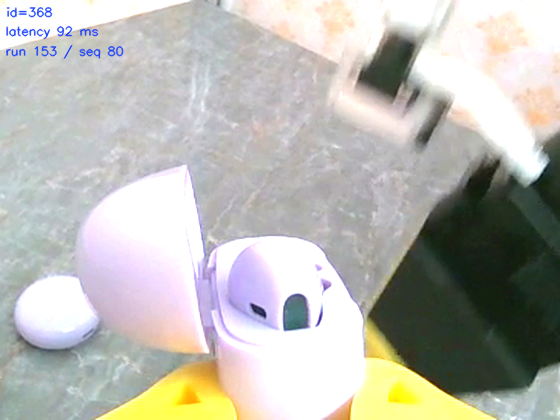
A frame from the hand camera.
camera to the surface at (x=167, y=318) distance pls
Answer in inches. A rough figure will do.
~3 inches.
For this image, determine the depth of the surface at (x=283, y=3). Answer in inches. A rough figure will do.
~33 inches.
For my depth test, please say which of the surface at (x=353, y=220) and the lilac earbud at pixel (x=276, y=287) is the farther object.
The surface at (x=353, y=220).
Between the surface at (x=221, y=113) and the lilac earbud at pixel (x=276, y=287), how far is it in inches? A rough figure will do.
~21 inches.
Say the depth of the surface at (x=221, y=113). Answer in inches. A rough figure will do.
~24 inches.
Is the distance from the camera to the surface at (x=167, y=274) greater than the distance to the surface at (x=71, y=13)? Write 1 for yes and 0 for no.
0
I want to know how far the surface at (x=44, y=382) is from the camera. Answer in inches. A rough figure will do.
~14 inches.
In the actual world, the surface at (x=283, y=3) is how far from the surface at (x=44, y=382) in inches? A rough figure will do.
~25 inches.
